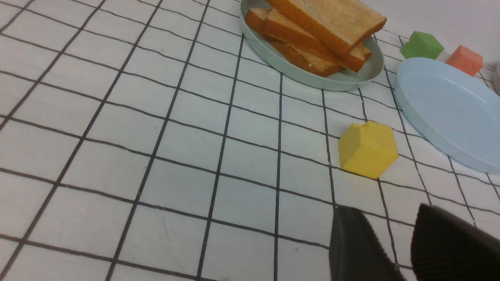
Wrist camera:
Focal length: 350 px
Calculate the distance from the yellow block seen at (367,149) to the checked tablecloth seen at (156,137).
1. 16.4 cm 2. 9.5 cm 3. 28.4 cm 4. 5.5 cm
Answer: 1
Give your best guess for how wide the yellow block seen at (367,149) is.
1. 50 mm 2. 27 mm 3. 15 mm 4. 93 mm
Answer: 1
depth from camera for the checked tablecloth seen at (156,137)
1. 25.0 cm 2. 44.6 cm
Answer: 1
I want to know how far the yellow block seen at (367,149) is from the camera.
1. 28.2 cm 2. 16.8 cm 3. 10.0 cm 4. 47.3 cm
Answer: 1
